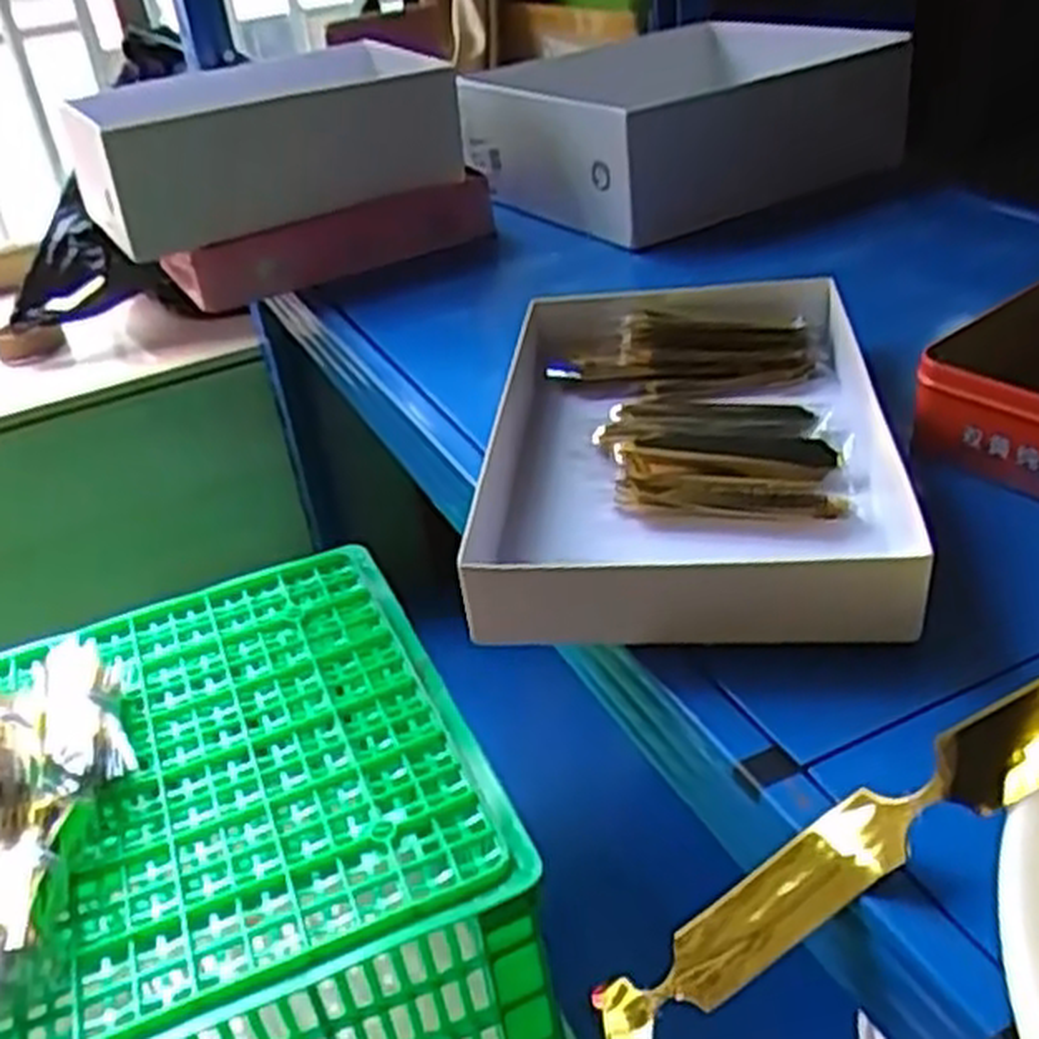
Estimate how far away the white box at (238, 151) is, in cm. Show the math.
Edges: (79, 187), (458, 105)
Physical size ≈ 36.4 cm
Size in the image = √((458 − 79)² + (187 − 105)²) = 388 px
Focal length ≈ 1050 px
Depth = focal length × physical size / size in the image = 1050 × 36.4 / 388 = 98.5 cm
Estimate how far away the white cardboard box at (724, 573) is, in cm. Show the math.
Edges: (461, 539), (932, 542)
Physical size ≈ 27.0 cm
Size in the image = √((932 − 461)² + (542 − 539)²) = 471 px
Depth = focal length × physical size / size in the image = 1050 × 27.0 / 471 = 60.2 cm
